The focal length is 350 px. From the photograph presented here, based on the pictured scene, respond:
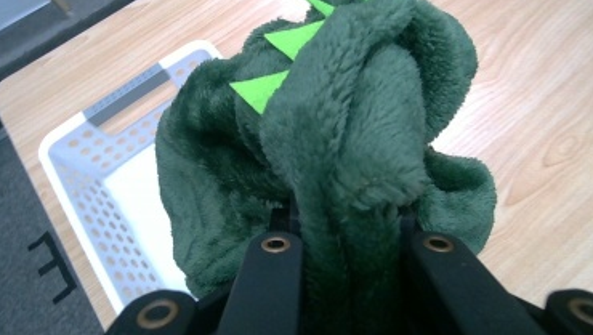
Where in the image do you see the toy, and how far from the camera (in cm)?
(346, 129), 7.9 cm

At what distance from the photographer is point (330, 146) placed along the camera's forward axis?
0.08m

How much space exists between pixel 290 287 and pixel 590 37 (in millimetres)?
467

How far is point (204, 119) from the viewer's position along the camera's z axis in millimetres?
130

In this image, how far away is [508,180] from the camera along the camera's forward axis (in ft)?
1.05

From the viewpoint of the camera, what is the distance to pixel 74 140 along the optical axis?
30.4 centimetres

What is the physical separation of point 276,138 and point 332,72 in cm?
2.0

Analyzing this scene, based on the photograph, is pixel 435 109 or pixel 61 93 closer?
pixel 435 109

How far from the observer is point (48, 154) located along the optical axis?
28.9cm

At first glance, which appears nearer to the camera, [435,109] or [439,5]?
[435,109]

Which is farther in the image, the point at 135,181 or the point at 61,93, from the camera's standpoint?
the point at 61,93

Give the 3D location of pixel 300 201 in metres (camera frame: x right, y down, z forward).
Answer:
(0.001, 0.008, 0.081)

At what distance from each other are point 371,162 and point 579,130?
36.5cm

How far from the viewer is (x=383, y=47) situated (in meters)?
0.08

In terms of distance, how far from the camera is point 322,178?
0.08 meters

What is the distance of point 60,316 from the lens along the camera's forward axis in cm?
88.8

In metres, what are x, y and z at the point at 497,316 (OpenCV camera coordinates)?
(0.031, 0.023, 0.052)
